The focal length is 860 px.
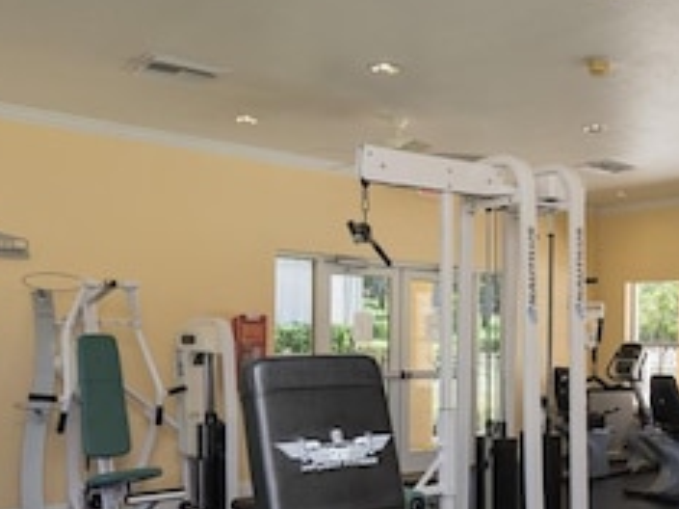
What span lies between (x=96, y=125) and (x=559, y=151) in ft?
10.8

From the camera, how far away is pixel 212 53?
4.90 m

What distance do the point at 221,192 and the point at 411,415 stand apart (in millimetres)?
2544

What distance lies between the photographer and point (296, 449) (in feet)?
5.03

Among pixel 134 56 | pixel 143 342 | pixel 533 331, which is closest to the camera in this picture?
pixel 533 331

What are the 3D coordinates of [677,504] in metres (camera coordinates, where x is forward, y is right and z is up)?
(6.30, 2.65, -1.98)

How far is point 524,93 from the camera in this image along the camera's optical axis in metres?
5.15

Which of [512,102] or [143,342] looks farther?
[143,342]

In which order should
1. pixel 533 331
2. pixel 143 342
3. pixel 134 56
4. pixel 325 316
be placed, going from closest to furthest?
pixel 533 331 → pixel 134 56 → pixel 143 342 → pixel 325 316

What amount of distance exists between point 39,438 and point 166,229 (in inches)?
67.5

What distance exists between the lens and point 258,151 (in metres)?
7.28

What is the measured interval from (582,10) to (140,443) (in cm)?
458

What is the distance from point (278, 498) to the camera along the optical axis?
4.94ft

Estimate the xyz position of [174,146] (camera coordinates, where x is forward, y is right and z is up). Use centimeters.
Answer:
(699, -112, 76)

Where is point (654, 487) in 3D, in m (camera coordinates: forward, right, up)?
(6.85, 2.66, -1.98)

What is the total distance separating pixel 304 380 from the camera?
158cm

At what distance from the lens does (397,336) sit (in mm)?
7975

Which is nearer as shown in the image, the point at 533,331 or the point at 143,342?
the point at 533,331

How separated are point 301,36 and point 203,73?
3.18 ft

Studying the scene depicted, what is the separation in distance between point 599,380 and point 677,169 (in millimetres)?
2459

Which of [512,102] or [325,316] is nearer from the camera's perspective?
[512,102]

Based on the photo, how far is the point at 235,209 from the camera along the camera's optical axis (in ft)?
23.8

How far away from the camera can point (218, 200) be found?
716 centimetres
